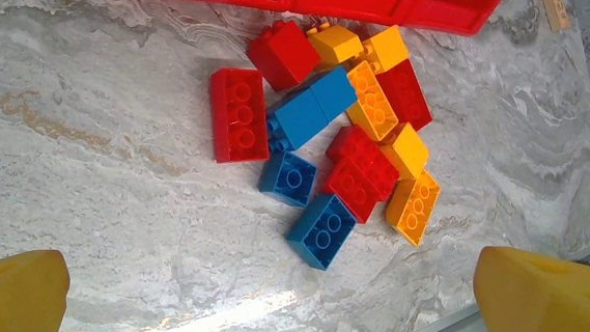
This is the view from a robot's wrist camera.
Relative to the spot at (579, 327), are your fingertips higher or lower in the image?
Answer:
Higher
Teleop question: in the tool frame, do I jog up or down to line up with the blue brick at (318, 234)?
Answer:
Down
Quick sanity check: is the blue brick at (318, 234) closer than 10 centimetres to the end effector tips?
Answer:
No
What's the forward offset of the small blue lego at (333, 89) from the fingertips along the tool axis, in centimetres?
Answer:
22.4 centimetres
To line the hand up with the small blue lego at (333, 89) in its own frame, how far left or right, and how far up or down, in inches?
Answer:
Right by 2.0 inches / down by 1.7 inches
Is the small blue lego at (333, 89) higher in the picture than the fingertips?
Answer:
Yes
